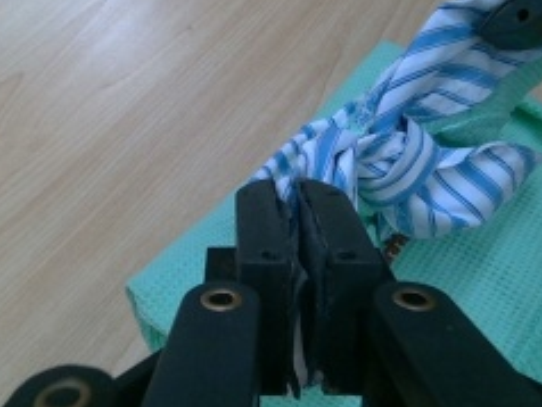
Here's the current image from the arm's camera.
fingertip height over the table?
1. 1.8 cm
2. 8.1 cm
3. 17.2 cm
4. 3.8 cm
2. 8.1 cm
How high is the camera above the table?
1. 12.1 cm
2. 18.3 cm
2. 18.3 cm
